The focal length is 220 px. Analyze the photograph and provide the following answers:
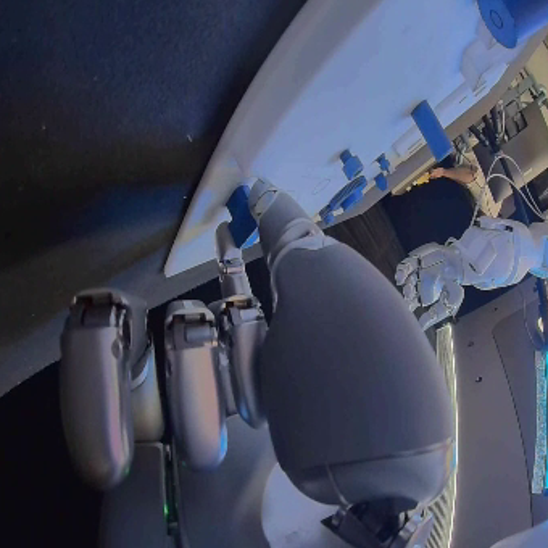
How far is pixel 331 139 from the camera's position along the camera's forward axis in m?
0.106

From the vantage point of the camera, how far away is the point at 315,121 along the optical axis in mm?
83

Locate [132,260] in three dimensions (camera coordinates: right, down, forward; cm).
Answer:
(-9.2, -0.8, 12.6)

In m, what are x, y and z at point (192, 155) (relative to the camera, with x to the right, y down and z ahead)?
(-0.037, -0.042, 0.089)

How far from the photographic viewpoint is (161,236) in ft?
0.415

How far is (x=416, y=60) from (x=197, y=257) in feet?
0.591

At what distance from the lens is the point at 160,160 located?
0.079 meters

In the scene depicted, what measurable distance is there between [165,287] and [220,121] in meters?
0.163

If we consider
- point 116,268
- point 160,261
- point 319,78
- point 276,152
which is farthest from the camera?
point 160,261

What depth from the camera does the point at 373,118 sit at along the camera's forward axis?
0.108 meters

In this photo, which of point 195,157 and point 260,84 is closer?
point 260,84

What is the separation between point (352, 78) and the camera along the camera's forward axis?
0.067 m

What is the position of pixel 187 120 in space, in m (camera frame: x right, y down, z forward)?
(-0.033, -0.047, 0.071)

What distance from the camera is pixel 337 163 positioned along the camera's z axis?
0.473ft

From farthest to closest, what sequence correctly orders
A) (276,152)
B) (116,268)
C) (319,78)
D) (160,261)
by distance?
1. (160,261)
2. (116,268)
3. (276,152)
4. (319,78)

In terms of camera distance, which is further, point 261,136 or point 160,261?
point 160,261

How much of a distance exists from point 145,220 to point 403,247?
282.4 centimetres

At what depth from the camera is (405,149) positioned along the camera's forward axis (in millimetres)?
229

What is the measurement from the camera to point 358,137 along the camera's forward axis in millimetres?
124

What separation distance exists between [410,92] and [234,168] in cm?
10.9

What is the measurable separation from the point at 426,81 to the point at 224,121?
122 mm

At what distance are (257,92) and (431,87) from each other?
128mm
